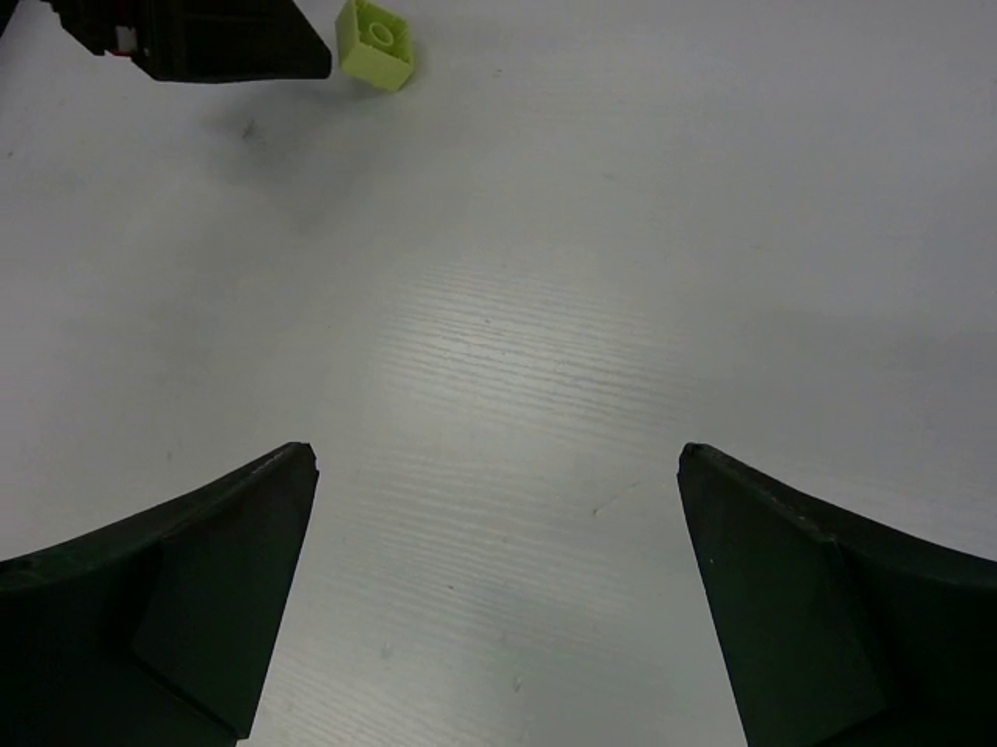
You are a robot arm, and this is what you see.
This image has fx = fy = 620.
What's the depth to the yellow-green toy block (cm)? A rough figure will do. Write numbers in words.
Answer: Twenty-nine centimetres
